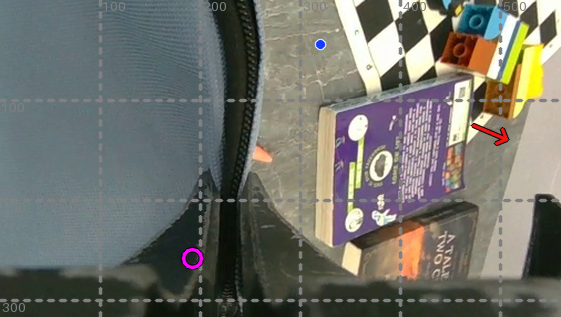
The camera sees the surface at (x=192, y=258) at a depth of 8.3cm.
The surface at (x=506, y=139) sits 63.9cm from the camera.
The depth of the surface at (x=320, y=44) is 39.0cm.
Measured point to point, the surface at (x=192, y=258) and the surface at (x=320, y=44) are 32.9cm apart.
